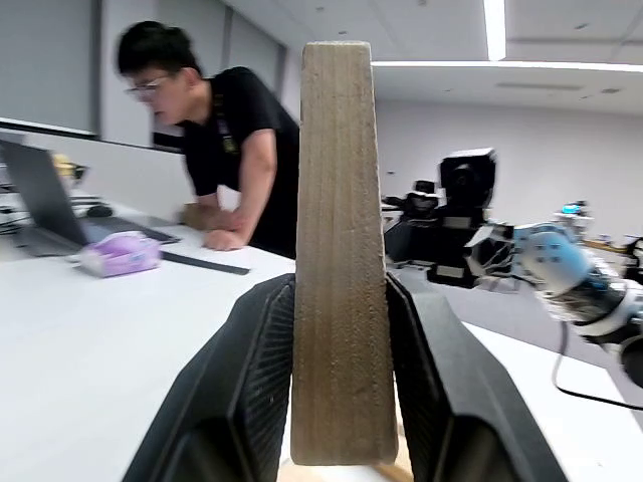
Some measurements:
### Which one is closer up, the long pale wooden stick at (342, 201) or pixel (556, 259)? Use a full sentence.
Of the long pale wooden stick at (342, 201) and pixel (556, 259), the camera is closer to the long pale wooden stick at (342, 201).

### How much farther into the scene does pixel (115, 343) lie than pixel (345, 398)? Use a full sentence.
The offset in depth of pixel (115, 343) relative to pixel (345, 398) is 34.3 centimeters.

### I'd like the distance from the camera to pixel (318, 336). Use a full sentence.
Relative to the camera, pixel (318, 336) sits at a depth of 8.6 centimeters.

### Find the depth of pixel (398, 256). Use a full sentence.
In camera coordinates, pixel (398, 256) has a depth of 32.2 centimeters.

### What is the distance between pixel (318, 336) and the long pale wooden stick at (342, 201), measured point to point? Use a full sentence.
The direct distance between pixel (318, 336) and the long pale wooden stick at (342, 201) works out to 4.4 centimeters.

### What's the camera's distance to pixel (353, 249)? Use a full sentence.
Along the camera's viewing axis, pixel (353, 249) is 9.3 centimeters out.

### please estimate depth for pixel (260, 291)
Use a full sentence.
From where the picture was taken, pixel (260, 291) is about 8.1 centimeters away.

